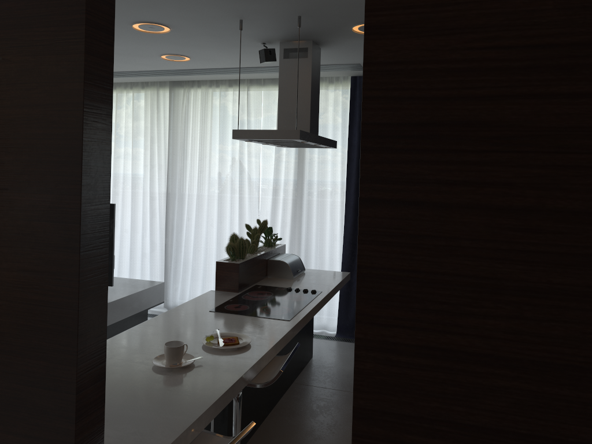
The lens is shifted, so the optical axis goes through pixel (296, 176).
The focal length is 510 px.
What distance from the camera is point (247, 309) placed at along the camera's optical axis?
122 inches

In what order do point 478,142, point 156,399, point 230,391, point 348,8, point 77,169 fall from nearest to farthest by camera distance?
point 478,142 → point 77,169 → point 156,399 → point 230,391 → point 348,8

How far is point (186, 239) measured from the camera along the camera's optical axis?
220 inches

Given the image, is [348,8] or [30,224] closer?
[30,224]

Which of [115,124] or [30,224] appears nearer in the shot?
[30,224]

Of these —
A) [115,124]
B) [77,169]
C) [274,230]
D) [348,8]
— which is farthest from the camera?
[115,124]

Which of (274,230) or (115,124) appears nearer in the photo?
(274,230)

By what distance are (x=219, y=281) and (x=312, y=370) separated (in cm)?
121

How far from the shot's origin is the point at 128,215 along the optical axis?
5.89 m

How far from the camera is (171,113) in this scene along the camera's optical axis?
18.5 ft

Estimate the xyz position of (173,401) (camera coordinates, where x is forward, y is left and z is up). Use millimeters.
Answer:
(1854, 444, -817)

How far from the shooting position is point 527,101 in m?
0.92

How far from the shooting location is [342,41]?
367cm

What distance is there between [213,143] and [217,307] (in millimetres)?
2699

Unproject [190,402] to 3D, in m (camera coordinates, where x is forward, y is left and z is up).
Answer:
(1.85, 0.38, -0.82)

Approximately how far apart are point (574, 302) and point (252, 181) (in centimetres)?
459

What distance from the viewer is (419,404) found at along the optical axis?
0.97 meters

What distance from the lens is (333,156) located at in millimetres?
5103

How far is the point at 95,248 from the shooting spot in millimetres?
1252

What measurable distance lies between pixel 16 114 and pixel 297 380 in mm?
3265

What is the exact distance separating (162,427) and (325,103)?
3857 mm

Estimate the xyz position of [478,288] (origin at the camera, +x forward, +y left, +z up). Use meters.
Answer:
(0.94, -0.34, -0.21)

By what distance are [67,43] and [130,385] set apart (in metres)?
1.37
